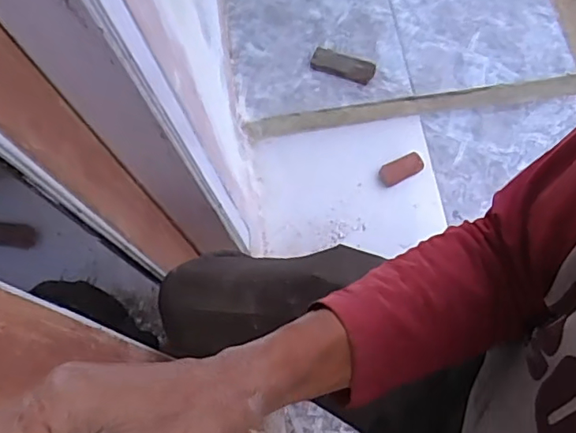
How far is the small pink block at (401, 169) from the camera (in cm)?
123.5
